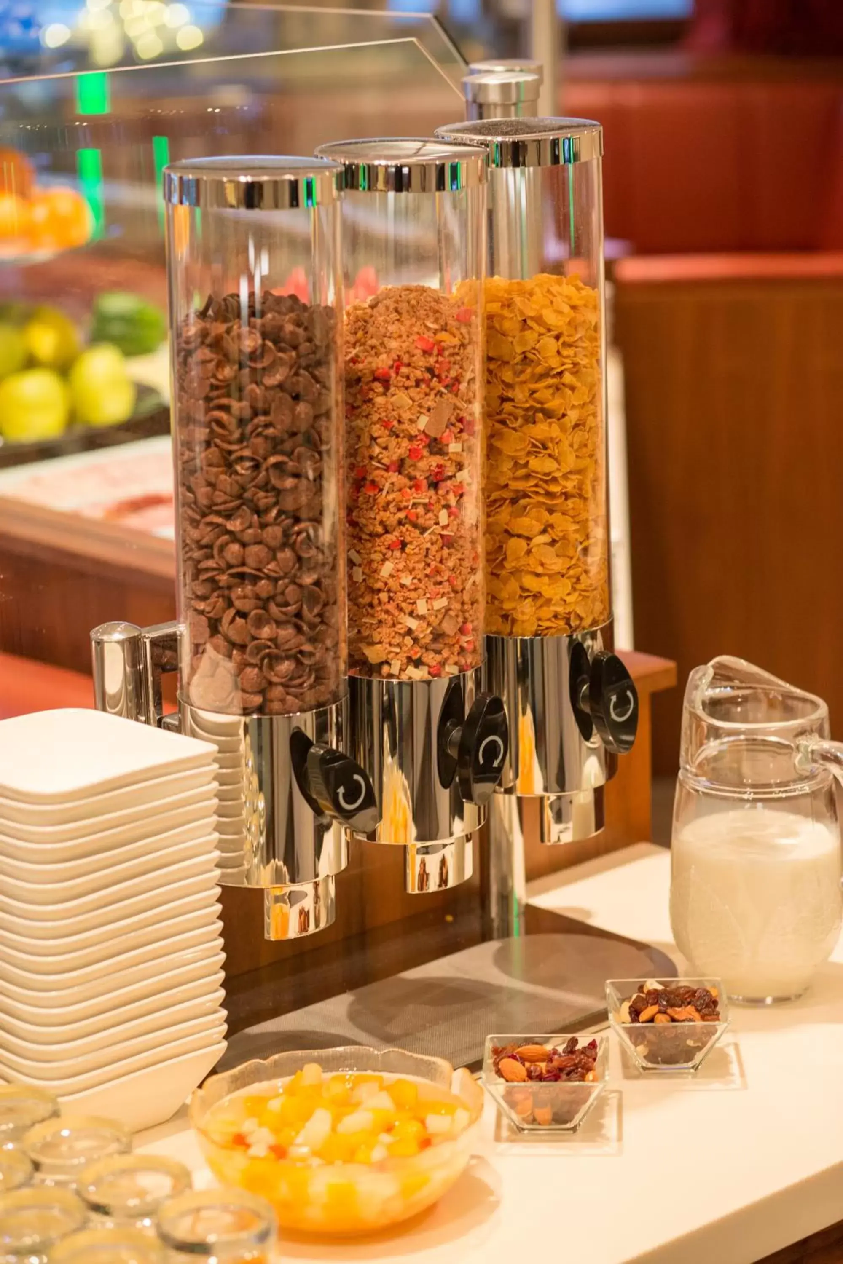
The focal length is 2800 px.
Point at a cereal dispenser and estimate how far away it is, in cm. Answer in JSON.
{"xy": [546, 478], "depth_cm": 223.0}
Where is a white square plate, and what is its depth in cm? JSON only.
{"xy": [147, 1090], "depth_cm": 206.4}
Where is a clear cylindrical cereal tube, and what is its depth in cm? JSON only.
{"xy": [259, 431], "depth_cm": 204.4}
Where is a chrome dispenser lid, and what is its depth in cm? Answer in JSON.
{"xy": [253, 182], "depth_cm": 200.4}
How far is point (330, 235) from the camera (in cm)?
206.3
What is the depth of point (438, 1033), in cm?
225.9
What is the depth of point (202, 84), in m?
2.508
